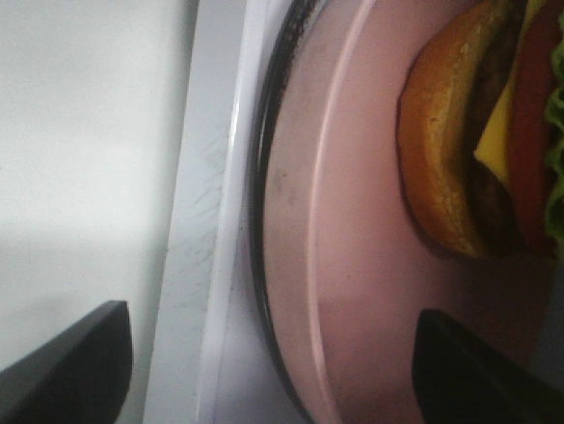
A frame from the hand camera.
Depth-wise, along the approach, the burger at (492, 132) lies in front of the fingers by 0.058 meters.
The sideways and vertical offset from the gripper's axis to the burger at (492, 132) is 0.072 meters right and 0.040 meters up.
